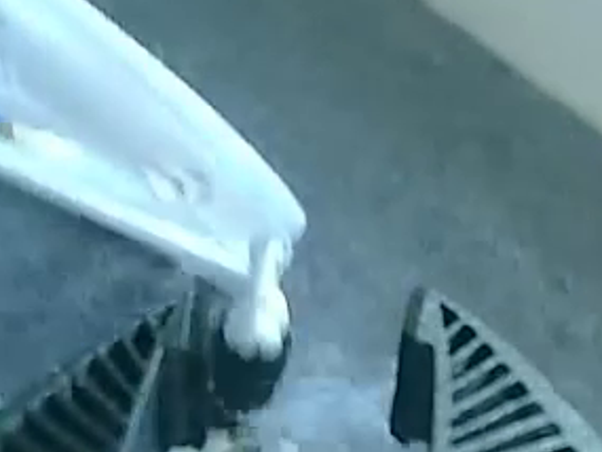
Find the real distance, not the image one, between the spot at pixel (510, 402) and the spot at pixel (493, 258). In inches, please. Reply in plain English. Between the spot at pixel (510, 402) and the spot at pixel (493, 258), the distance is 11.7 inches.
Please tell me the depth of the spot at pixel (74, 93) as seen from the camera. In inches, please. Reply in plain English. Relative to the camera, the spot at pixel (74, 93) sits at a depth of 6.8 inches.
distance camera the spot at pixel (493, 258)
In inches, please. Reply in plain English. The depth at the spot at pixel (493, 258) is 15.7 inches.
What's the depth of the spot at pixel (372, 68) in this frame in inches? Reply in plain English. The distance from the camera to the spot at pixel (372, 68) comes out to 18.2 inches.
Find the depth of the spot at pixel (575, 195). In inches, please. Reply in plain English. In camera coordinates, the spot at pixel (575, 195) has a depth of 17.3 inches.
